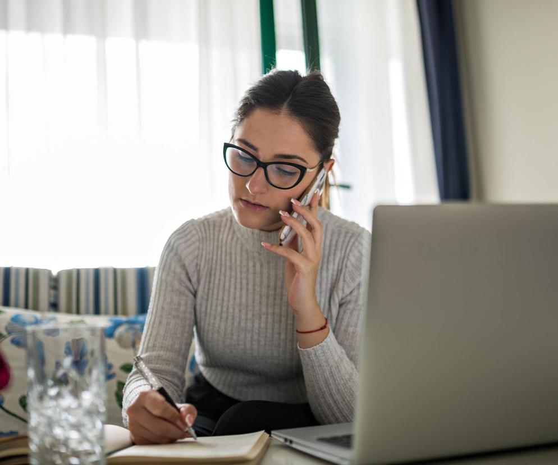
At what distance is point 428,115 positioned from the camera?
3287 mm

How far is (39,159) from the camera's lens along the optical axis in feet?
8.55

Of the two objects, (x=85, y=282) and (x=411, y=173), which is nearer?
(x=85, y=282)

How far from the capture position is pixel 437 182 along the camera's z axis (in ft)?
10.8

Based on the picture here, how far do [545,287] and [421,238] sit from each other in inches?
6.5

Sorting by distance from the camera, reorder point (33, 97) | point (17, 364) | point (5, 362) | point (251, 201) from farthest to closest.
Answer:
point (33, 97) → point (17, 364) → point (251, 201) → point (5, 362)

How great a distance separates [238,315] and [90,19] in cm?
195

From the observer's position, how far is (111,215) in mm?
2684

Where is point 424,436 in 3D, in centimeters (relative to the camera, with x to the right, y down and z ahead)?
(15, 21, 61)

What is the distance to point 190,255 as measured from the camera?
53.9 inches

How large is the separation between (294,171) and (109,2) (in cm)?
194

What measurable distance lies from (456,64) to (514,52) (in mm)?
395

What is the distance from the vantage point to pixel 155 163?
278 cm

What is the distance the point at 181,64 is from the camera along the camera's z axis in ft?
9.41

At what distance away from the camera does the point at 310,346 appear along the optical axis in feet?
3.86

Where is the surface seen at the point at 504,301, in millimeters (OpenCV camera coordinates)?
(240, 74, 632)

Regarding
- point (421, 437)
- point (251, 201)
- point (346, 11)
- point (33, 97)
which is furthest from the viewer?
point (346, 11)

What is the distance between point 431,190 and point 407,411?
279cm

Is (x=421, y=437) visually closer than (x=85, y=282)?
Yes

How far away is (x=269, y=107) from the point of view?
52.1 inches

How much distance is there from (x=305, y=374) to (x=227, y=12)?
7.42ft

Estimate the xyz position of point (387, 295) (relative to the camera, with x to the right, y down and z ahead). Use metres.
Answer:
(0.11, 0.06, 0.59)

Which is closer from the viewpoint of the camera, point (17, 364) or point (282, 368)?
point (282, 368)
